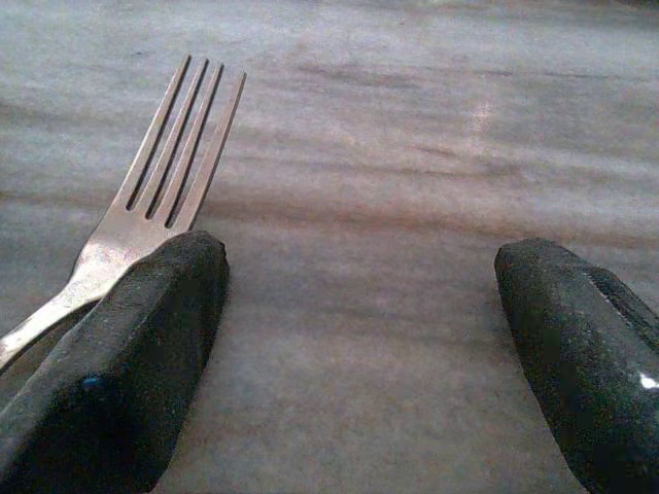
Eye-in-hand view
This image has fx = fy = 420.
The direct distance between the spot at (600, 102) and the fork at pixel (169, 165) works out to 14.6 cm.
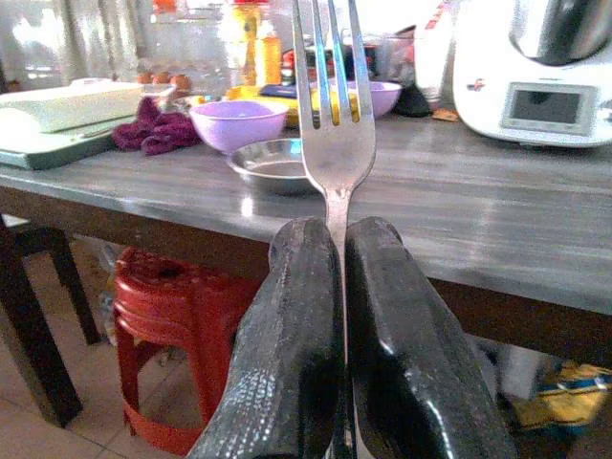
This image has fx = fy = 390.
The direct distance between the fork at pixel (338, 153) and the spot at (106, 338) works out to 134.2 cm.
